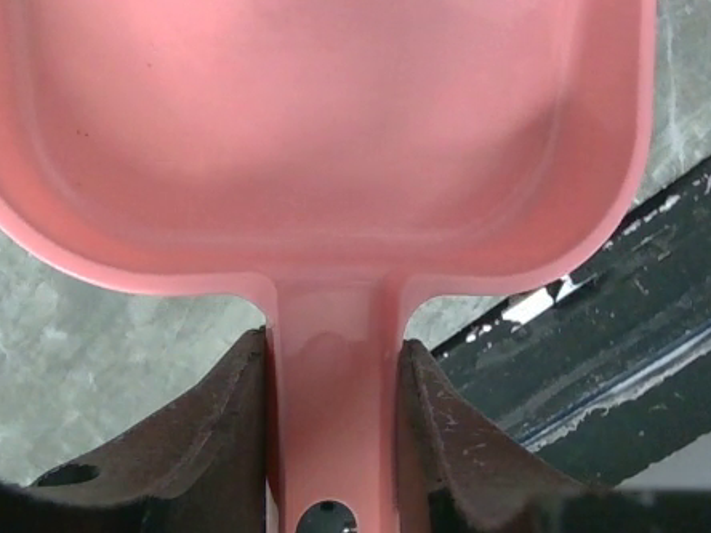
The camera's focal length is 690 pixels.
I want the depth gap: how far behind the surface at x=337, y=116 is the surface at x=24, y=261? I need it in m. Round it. 0.09 m
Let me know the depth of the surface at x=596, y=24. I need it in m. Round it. 0.15 m
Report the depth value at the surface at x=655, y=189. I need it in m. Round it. 0.24 m
